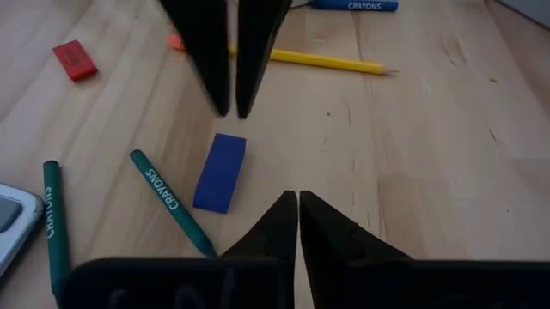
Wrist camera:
**Question:** Should the arm shift up or down, in the image from its camera, to be aimed at the yellow pencil at pixel <318, 59>? Tell me briefly.
**Answer:** Should be up.

**Question:** What's the lateral misalignment of the red eraser at pixel <75, 59> relative to the jaws? Tell me briefly.
**Answer:** 0.170 metres left, approximately.

**Question:** Does the blue eraser at pixel <218, 172> lie on the left-hand or right-hand side of the gripper? Tell me briefly.
**Answer:** From what I can see, left.

**Question:** how much further does the gripper need to advance to be level with the red eraser at pixel <75, 59>
Tell me briefly.
**Answer:** Approx. 0.133 metres.

**Question:** For the tool to point directly at the red eraser at pixel <75, 59>, does it move up or down in the camera picture? Tell me briefly.
**Answer:** Up, toward the red eraser at pixel <75, 59>.

**Question:** which way to nudge the arm for the yellow pencil at pixel <318, 59>, left or right
Tell me briefly.
**Answer:** Right, judging by the image.

